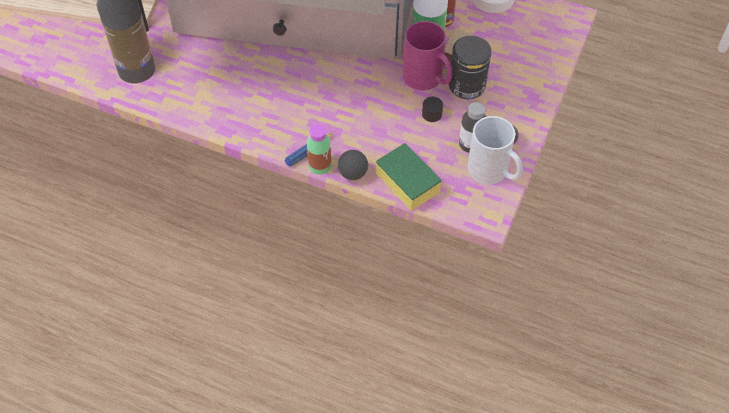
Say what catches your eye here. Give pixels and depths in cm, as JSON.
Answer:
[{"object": "mug", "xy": [425, 62], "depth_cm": 183.6}, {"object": "bottle", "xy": [319, 150], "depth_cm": 172.8}]

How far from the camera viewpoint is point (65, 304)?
7.951 ft

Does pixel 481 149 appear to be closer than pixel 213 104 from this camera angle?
Yes

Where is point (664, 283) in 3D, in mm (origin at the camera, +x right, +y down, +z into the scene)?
(776, 199, 2460)

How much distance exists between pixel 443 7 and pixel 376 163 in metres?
0.349

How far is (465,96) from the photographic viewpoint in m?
1.881

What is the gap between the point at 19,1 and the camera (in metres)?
2.020

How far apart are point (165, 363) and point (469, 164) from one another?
99.8cm

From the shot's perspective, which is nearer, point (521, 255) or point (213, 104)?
point (213, 104)

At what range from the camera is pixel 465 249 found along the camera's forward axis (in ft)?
8.255

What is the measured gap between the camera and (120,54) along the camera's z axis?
72.61 inches

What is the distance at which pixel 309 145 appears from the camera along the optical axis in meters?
1.730

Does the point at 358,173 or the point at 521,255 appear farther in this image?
the point at 521,255

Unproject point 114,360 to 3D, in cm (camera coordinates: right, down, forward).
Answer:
(-61.3, 37.7, 233.8)

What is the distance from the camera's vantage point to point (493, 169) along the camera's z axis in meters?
1.737

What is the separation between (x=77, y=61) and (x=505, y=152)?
0.894 metres

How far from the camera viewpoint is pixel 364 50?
1.928 meters

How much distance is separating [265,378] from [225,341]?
0.143m
